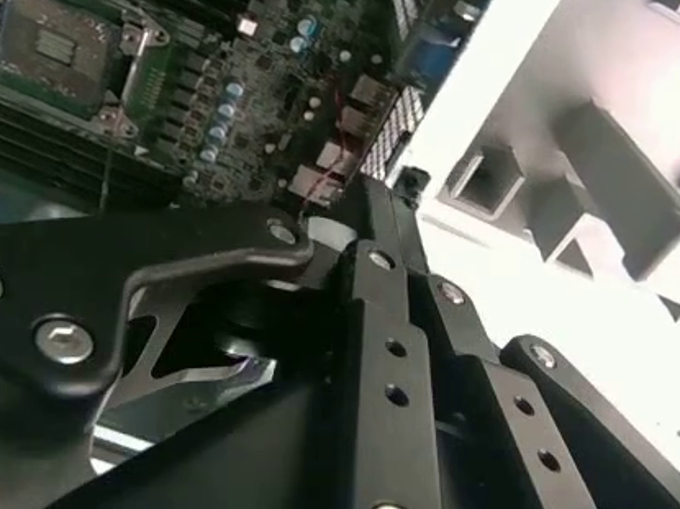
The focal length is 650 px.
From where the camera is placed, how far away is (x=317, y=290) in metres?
0.110

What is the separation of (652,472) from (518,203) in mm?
303

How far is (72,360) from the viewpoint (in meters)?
0.069

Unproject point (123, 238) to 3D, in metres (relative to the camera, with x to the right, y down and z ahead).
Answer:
(-0.031, -0.002, 0.091)

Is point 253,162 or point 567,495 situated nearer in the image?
point 567,495

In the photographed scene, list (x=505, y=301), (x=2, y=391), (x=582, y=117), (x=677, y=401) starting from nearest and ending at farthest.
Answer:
(x=2, y=391) → (x=582, y=117) → (x=505, y=301) → (x=677, y=401)

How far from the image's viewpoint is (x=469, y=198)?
1.146ft

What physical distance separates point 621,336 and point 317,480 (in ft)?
1.383

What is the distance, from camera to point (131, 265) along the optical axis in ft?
0.284

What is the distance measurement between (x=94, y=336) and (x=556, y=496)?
0.187ft

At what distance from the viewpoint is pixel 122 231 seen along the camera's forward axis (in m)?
0.093

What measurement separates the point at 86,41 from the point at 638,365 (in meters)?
0.411

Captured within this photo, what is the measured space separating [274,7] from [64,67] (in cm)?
11.5

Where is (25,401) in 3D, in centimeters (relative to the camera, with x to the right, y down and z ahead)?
(-3.2, 1.5, 6.6)

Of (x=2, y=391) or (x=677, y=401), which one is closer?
(x=2, y=391)

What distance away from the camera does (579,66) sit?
34.2 centimetres

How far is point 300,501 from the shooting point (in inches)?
2.77

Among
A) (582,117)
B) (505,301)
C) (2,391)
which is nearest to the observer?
(2,391)

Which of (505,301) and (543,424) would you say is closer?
(543,424)

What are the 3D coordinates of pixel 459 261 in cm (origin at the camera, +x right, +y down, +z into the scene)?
(7.6, 0.4, 41.6)

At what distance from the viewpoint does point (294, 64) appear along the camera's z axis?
1.097 feet

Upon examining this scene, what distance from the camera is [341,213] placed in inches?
6.18
